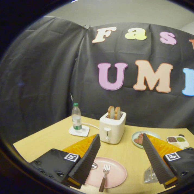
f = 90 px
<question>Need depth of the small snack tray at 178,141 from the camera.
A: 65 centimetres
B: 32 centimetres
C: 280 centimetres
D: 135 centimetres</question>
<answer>B: 32 centimetres</answer>
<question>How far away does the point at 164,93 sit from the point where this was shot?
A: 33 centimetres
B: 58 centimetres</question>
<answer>B: 58 centimetres</answer>
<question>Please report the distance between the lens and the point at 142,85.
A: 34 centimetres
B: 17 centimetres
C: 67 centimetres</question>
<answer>C: 67 centimetres</answer>
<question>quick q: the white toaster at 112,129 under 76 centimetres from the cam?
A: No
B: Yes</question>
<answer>B: Yes</answer>
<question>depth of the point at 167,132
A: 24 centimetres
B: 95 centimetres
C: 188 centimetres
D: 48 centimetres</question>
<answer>D: 48 centimetres</answer>
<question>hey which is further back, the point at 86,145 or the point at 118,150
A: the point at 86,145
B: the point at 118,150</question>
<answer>B: the point at 118,150</answer>
